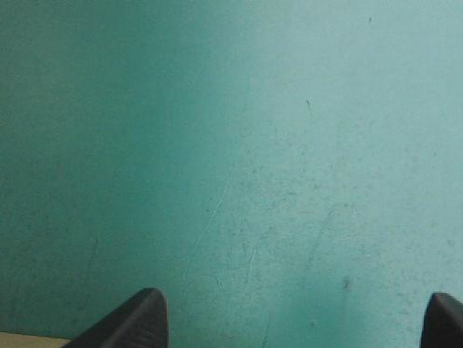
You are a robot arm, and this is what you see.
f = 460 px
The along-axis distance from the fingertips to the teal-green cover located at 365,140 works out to 25.2 centimetres.
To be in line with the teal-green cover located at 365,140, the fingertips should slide 5.7 centimetres right.
